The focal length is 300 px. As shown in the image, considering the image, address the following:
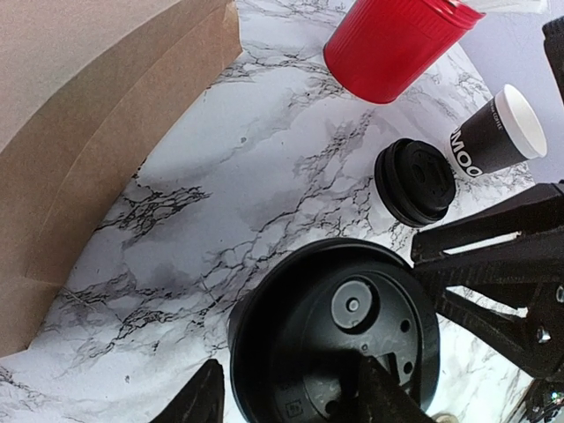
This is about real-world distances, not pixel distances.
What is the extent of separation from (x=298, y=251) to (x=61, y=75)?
0.11m

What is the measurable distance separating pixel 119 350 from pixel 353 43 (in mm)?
327

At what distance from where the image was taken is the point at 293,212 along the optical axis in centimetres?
23.4

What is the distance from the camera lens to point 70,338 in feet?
0.50

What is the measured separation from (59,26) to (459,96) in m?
0.49

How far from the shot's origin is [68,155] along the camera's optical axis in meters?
0.12

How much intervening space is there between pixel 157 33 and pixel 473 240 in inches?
7.19

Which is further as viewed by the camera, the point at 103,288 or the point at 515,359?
the point at 103,288

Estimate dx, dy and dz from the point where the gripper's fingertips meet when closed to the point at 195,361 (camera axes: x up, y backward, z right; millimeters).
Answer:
(-44, -86, -63)

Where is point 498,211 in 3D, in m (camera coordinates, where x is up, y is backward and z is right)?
(0.002, -0.112, 0.096)

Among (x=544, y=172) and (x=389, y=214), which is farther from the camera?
(x=544, y=172)

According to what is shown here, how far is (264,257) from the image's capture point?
0.709ft

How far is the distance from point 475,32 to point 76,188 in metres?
0.76

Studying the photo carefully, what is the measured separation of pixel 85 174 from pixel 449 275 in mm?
186

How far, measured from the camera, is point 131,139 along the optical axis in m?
0.17

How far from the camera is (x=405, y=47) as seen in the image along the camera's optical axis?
22.6 cm

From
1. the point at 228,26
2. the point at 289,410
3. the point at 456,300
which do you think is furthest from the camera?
the point at 228,26

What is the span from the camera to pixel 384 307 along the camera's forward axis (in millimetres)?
98

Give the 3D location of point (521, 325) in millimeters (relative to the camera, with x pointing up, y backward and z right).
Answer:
(-48, -98, 104)

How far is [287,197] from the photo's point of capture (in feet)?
0.77

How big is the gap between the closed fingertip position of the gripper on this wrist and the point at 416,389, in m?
0.05

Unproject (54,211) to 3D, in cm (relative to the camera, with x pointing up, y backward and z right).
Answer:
(0.3, -12.1, -12.0)

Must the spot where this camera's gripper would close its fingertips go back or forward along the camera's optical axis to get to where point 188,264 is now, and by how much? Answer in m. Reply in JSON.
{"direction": "forward", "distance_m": 0.102}

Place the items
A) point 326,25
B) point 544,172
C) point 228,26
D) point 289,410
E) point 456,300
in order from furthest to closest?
point 544,172 > point 326,25 > point 228,26 > point 456,300 > point 289,410

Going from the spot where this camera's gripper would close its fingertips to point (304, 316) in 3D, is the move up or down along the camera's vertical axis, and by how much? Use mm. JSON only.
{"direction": "up", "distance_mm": 23}

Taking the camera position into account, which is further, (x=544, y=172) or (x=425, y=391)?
(x=544, y=172)

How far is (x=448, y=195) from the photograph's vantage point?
0.857 feet
